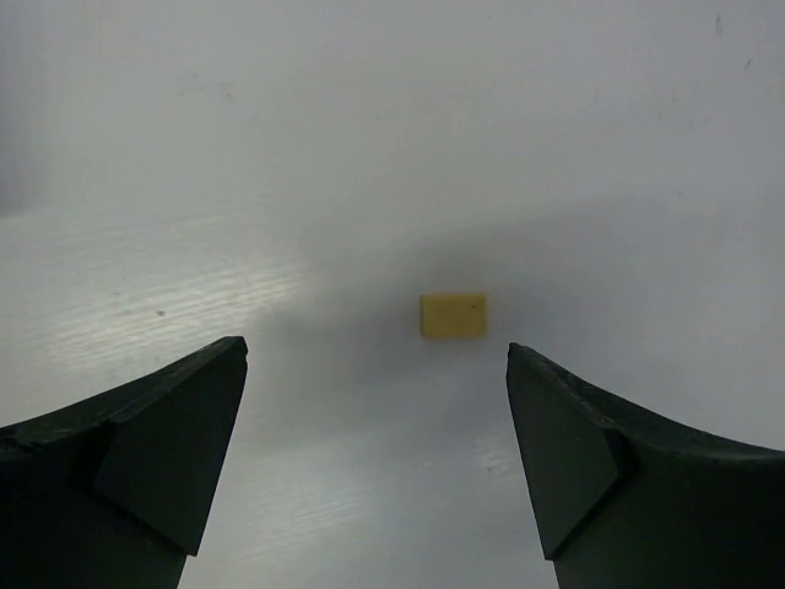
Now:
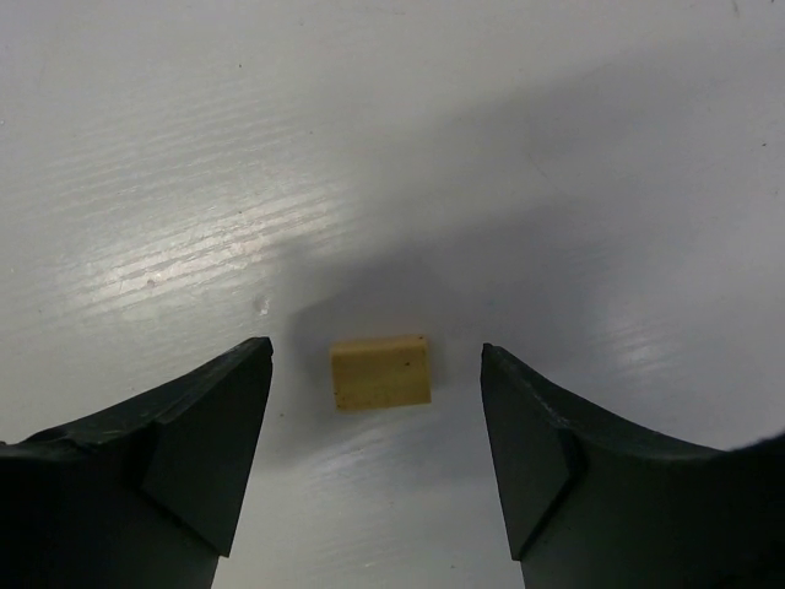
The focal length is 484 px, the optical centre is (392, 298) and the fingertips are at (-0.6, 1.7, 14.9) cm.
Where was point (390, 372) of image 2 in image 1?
[461, 311]
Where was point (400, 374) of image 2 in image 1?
[468, 313]
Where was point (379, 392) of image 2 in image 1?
[453, 324]
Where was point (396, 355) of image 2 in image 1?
[465, 301]
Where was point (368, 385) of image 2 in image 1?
[446, 319]
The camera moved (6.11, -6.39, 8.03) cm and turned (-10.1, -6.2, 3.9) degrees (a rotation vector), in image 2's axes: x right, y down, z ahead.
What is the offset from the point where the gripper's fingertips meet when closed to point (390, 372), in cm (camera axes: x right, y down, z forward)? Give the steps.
Same point in image 1: (461, 311)
Lens distortion: small
Corrected for the turn = (461, 311) rotated by (10.1, 6.2, -3.9) degrees = (515, 218)
Parallax in y = 218 − 372 = -154 px
Pixels from centre = 218 − 298 = -80 px
Depth = (focal length × move down − pixels from centre × move ahead) / parallax = (484 × (-6.39) − (-80) × 8.03) / (-154) = (-3092.76 − (-642.4)) / (-154) = -2450.36 / (-154) = 15.9 cm
Right of the camera = (x − centre x) × depth / focal length = (390 − 392) × 15.9 / 484 = -0.1 cm
Down from the camera = (y − centre y) × depth / focal length = (372 − 298) × 15.9 / 484 = 2.4 cm
From the fingertips = (right, down, depth) − fingertips = (-0.1, 2.4, 15.9) − (-0.6, 1.7, 14.9) = (0.5, 0.7, 1.0) cm
Would the fingertips close on that exact spot? maybe
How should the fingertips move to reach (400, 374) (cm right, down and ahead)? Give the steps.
Same point in image 1: (468, 313)
Lens distortion: small
Corrected for the turn = (468, 313) rotated by (10.1, 6.2, -3.9) degrees = (522, 219)
Parallax in y = 219 − 374 = -155 px
Pixels from centre = 219 − 298 = -79 px
Depth = (focal length × move down − pixels from centre × move ahead) / parallax = (484 × (-6.39) − (-79) × 8.03) / (-155) = (-3092.76 − (-634.37)) / (-155) = -2458.39 / (-155) = 15.9 cm
Right of the camera = (x − centre x) × depth / focal length = (400 − 392) × 15.9 / 484 = 0.3 cm
Down from the camera = (y − centre y) × depth / focal length = (374 − 298) × 15.9 / 484 = 2.5 cm
From the fingertips = (right, down, depth) − fingertips = (0.3, 2.5, 15.9) − (-0.6, 1.7, 14.9) = (0.9, 0.8, 1.0) cm
Would the fingertips close on that exact spot? maybe
